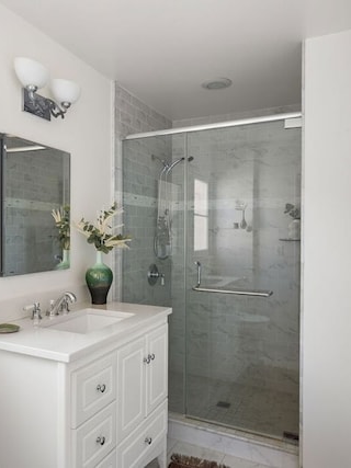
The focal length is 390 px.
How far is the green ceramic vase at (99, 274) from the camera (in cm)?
231.8
